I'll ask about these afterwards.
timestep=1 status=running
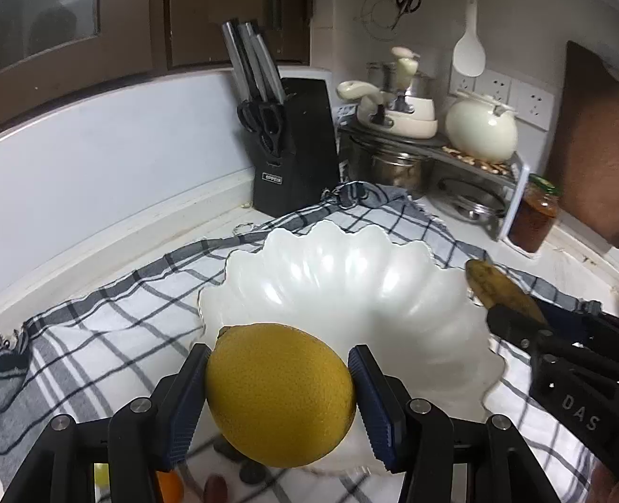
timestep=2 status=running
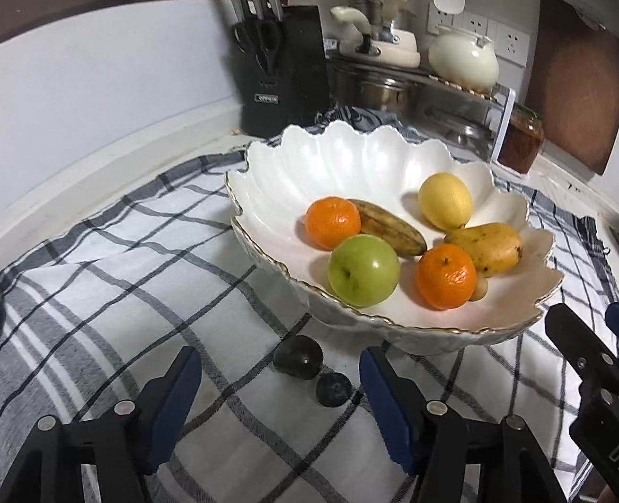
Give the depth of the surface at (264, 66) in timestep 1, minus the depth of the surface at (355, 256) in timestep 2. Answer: 0.138m.
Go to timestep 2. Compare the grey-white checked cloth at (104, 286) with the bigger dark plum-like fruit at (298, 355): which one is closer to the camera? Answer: The bigger dark plum-like fruit.
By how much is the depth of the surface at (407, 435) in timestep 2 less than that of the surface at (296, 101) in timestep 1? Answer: 0.315m.
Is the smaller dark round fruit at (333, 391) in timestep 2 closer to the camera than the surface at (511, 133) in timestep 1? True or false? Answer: True.
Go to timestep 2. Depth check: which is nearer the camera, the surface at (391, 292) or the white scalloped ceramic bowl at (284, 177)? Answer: The surface at (391, 292).
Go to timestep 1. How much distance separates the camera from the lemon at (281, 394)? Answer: Roughly 0.080m.
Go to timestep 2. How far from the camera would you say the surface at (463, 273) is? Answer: Roughly 0.184m.
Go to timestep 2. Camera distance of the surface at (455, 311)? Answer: Roughly 0.203m.
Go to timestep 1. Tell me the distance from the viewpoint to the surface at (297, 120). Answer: Roughly 0.397m.
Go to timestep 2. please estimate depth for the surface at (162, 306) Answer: Roughly 0.195m.
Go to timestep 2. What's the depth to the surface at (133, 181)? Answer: Roughly 0.324m.
